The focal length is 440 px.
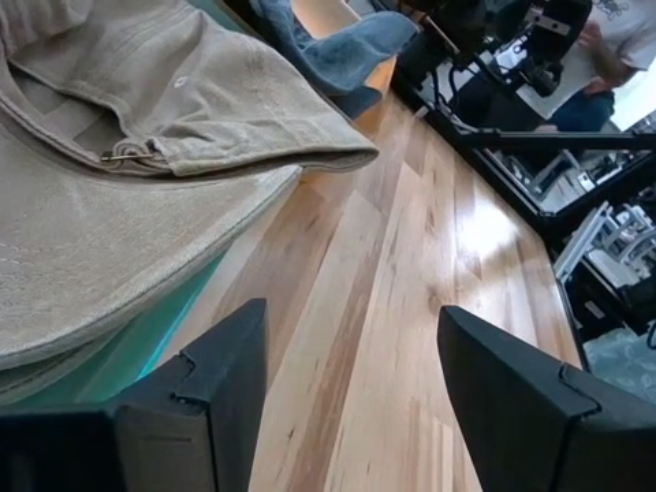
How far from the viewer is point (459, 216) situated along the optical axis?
0.541 metres

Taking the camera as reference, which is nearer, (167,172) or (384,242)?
(167,172)

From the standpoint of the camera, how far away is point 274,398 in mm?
215

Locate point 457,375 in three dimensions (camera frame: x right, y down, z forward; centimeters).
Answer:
(2.7, 2.7, 9.3)

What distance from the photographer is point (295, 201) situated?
325mm

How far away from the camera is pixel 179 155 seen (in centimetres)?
17.8

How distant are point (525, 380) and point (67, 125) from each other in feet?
0.684

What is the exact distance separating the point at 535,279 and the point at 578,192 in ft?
0.796

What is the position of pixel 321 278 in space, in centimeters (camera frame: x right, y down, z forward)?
(-0.4, 2.1, 29.4)

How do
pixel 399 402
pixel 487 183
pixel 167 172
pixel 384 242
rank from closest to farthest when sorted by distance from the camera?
pixel 167 172 → pixel 399 402 → pixel 384 242 → pixel 487 183

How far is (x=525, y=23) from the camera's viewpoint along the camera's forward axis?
18.71 inches

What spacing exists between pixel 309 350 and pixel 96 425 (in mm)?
220

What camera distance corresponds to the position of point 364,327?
294mm

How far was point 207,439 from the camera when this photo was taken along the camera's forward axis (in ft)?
0.185

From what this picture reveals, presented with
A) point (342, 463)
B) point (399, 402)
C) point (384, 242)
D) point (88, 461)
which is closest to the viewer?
point (88, 461)

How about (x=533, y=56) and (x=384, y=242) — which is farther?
(x=533, y=56)

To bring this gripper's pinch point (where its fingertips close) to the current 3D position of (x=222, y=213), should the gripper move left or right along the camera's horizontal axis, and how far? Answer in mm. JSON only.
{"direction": "left", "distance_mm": 49}

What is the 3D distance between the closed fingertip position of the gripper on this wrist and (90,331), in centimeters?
7.7

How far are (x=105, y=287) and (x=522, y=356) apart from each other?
11.4cm

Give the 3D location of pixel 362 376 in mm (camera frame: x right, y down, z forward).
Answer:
(21, 79, 266)

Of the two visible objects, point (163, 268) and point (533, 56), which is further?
point (533, 56)

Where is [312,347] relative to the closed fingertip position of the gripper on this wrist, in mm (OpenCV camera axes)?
(-20, 38, 143)

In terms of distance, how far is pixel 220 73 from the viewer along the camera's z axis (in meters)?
0.223

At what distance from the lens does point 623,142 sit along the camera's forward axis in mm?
661

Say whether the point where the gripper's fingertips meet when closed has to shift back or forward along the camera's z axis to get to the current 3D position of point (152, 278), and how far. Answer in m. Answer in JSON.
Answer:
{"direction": "forward", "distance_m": 0.024}

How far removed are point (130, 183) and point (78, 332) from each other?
2.69 inches

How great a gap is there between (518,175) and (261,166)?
0.674 m
